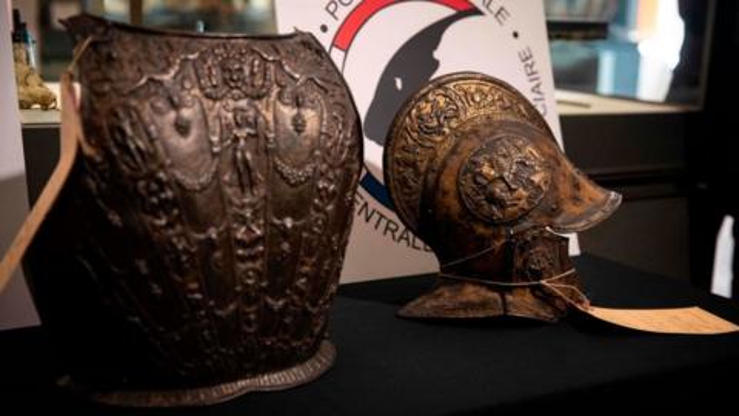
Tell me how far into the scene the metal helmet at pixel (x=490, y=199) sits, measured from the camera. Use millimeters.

1720 mm

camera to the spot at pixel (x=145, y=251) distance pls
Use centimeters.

144.0 cm

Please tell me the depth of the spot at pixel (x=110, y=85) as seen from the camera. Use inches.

55.9 in

